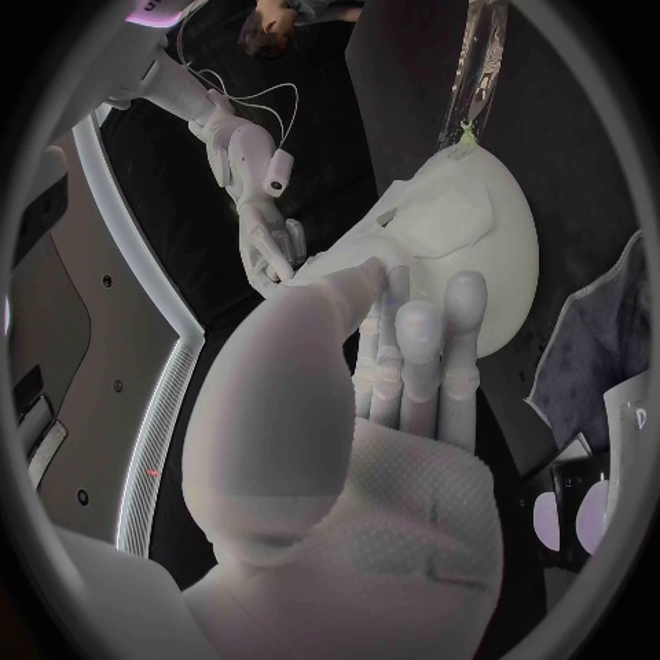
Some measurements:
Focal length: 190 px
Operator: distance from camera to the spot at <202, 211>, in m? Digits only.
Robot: 0.865
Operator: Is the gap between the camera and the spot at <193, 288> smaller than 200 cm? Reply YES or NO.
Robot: YES.
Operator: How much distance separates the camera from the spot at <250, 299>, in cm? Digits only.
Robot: 127.0
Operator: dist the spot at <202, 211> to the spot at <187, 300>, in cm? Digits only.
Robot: 63.1
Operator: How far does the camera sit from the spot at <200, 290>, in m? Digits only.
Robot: 1.179
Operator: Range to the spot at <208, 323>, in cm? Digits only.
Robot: 136.0
